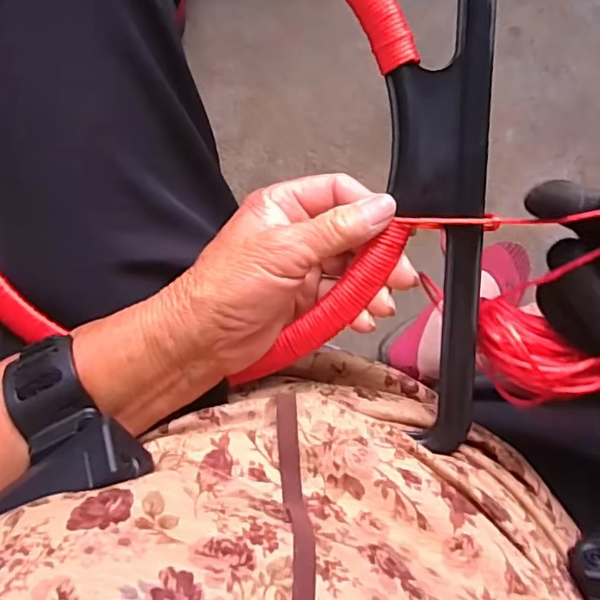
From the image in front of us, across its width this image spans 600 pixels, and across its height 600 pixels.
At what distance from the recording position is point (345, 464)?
0.872 feet

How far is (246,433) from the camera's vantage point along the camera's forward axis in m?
0.280

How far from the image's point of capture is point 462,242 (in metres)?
0.279

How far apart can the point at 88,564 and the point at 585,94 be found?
2.774 ft

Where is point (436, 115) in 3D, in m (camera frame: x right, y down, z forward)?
(0.065, -0.090, 0.263)

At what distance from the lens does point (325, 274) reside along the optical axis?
321 mm

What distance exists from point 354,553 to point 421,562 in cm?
3.5

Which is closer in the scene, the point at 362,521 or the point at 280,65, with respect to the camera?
the point at 362,521

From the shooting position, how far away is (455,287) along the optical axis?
28.5cm

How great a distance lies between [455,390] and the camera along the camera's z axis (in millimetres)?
300

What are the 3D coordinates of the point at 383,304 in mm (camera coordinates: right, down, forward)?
(41, 1, 289)

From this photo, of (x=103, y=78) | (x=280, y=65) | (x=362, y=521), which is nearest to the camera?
(x=362, y=521)

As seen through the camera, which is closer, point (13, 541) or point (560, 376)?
point (13, 541)

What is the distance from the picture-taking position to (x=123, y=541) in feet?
0.648

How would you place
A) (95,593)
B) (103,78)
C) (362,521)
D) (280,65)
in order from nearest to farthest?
(95,593), (362,521), (103,78), (280,65)

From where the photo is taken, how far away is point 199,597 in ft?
0.621

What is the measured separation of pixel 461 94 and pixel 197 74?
0.585m

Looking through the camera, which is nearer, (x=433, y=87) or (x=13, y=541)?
(x=13, y=541)

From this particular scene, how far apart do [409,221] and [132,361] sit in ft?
0.497

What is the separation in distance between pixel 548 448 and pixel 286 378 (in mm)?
166

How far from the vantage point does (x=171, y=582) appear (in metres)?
0.190

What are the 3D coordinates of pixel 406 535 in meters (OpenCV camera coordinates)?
(0.042, 0.094, 0.253)

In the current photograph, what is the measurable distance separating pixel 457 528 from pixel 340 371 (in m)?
0.122
